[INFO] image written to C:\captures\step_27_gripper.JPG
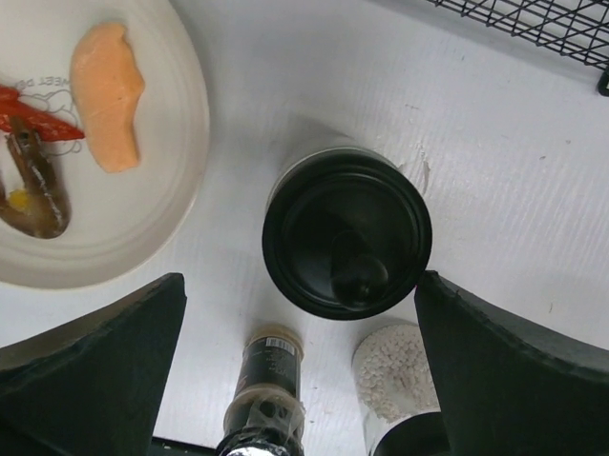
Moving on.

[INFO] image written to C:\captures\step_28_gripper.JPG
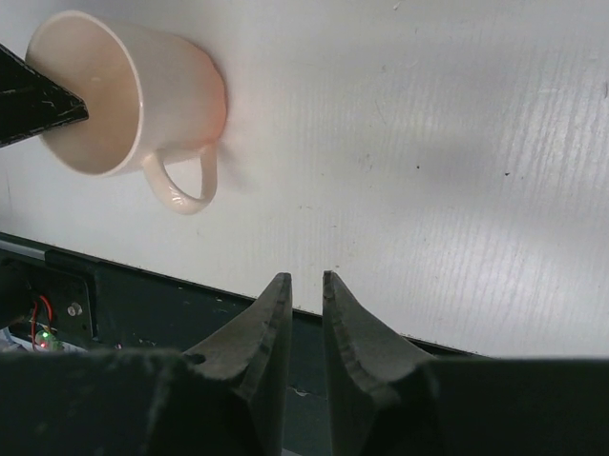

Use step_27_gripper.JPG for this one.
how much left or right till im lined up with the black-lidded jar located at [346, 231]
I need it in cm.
1.5 centimetres right.

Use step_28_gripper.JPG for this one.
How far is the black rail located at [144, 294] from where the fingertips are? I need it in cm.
26.8 centimetres.

